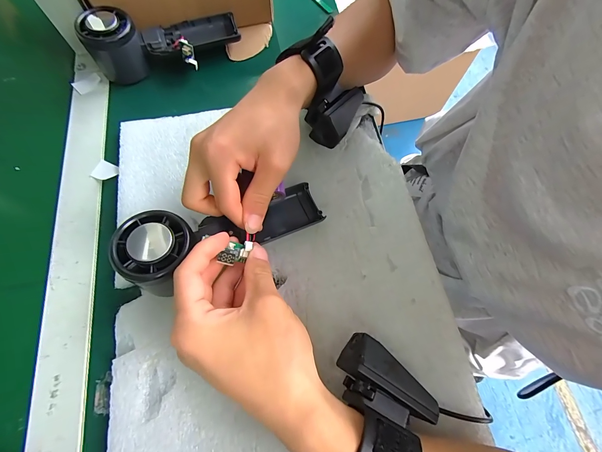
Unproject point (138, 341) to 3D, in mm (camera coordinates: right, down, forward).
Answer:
(-132, 94, 228)

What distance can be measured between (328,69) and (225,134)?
0.12 meters

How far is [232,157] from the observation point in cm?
19.7

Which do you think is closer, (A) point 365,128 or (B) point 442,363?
(B) point 442,363

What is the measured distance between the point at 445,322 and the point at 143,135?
1.119 feet

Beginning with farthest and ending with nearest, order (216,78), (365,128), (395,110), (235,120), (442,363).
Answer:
1. (395,110)
2. (216,78)
3. (365,128)
4. (442,363)
5. (235,120)

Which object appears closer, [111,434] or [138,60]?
[111,434]

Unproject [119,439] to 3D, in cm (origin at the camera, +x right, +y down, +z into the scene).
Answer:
(-13.2, 15.5, 20.4)

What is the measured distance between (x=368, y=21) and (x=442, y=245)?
10.33 inches

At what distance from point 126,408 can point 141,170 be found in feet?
0.68

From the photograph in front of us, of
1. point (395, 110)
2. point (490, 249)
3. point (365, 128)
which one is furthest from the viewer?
point (395, 110)

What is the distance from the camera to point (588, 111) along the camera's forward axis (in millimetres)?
160

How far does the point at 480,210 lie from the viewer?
10.60 inches

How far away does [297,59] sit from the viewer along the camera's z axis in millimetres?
233

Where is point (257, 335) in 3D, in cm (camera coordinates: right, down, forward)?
(-2.5, 6.2, 15.8)

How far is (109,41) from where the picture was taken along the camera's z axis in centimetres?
28.5

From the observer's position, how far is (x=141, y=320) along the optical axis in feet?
0.77

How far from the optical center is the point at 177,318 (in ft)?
0.52

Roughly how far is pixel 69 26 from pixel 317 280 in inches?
15.48

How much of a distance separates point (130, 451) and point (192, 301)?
0.445ft

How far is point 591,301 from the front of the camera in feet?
0.62

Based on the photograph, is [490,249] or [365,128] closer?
[490,249]

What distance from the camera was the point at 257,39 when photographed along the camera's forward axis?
35.7cm
